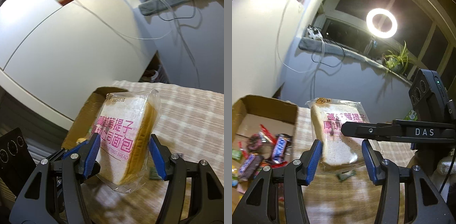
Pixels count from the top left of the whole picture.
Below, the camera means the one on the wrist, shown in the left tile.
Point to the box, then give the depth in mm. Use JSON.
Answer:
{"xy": [81, 124], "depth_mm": 353}

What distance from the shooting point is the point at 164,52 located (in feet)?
1.783

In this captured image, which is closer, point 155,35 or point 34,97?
point 34,97

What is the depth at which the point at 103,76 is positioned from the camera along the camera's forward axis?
41.3cm

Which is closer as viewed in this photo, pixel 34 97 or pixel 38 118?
pixel 34 97

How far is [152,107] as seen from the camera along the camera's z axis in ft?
0.318

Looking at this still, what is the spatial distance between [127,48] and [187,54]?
1.172 feet

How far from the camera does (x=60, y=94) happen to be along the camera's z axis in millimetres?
333

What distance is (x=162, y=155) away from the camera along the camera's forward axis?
0.238 feet

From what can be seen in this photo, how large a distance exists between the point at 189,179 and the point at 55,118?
0.402 m

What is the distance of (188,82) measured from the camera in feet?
2.010

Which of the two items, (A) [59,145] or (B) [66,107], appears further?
(A) [59,145]

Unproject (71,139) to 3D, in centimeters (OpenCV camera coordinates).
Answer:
(-13.9, 9.5, 34.0)

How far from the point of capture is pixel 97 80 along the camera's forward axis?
404mm

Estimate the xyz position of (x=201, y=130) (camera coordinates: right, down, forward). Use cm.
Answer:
(16.4, 3.6, 14.2)

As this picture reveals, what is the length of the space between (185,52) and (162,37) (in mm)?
162

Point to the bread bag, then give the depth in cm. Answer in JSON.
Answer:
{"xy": [122, 124], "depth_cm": 10.7}

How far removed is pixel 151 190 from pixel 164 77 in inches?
30.81

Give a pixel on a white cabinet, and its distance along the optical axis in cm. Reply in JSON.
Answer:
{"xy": [61, 51], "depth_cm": 29.0}

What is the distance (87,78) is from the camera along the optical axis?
1.242ft
